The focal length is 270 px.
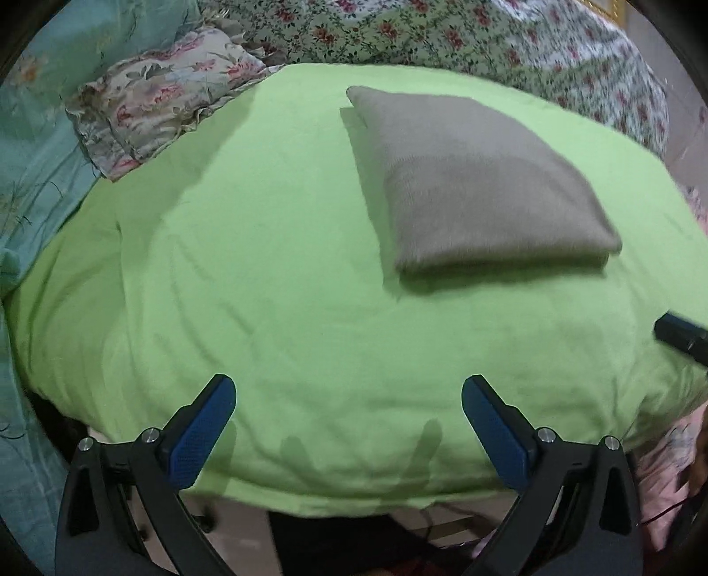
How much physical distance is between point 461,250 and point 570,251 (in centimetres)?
10.6

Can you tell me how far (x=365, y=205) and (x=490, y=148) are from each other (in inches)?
4.87

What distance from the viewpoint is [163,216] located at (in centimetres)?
23.4

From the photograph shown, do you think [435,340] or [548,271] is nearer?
[435,340]

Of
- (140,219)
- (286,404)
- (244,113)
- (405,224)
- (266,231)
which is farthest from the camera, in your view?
(244,113)

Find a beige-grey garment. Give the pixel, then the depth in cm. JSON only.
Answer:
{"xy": [478, 186], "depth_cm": 17.2}

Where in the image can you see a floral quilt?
[442,35]

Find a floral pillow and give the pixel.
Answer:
(155, 97)

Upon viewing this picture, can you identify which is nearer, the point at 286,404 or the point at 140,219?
the point at 286,404

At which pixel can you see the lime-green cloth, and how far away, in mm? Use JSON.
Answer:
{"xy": [265, 265], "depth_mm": 193}

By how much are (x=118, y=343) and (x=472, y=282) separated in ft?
0.896

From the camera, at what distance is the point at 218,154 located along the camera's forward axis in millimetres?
299

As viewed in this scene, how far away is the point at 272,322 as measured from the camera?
0.169m

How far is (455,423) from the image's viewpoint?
133 mm

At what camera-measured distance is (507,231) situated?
16.4 cm

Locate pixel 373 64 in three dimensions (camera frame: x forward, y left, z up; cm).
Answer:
(43.8, -5.4, 51.2)

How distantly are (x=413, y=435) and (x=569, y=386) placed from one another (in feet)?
0.382

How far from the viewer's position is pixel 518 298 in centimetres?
17.2

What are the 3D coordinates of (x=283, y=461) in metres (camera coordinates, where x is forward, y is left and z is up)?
(0.136, 0.038, -0.095)

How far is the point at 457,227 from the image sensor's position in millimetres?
165

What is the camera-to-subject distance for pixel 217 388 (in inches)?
3.75
